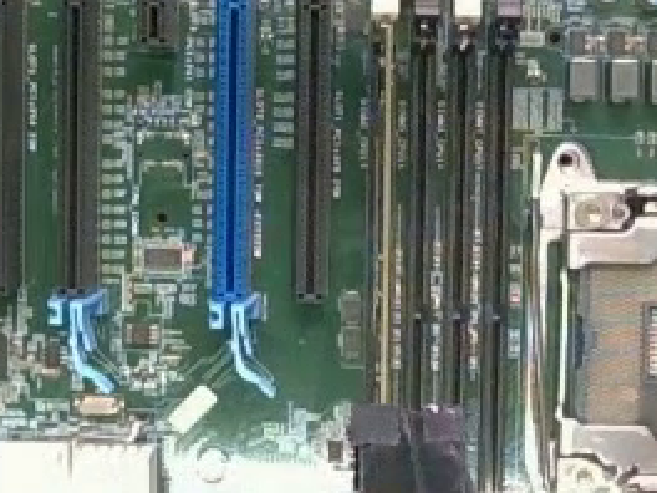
**Say whether the motherboard seen at x=165, y=175 is located less than 20 in from the camera that shot this. Format: JSON**
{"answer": true}

**Please tell me the depth of point x=342, y=245 as seen from the camera. [inches] Format: JSON**
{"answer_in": 10.3}

**the camera and point x=270, y=163 less than 6 in apart? Format: JSON**
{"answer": false}

**Find which of point x=299, y=260 and point x=406, y=451 lies farther from the camera. Format: JSON**
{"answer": "point x=299, y=260"}

**What is the depth value of point x=384, y=118, in inches? Format: JSON**
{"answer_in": 10.1}

**More than 5 in between the camera and point x=426, y=285? Format: JSON**
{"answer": true}

**camera to point x=324, y=324 distance pls
[inches] Format: JSON**
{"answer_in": 10.5}

**Point x=342, y=245 and the motherboard seen at x=165, y=175: distance, in inches? Format: JSON**
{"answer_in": 2.0}

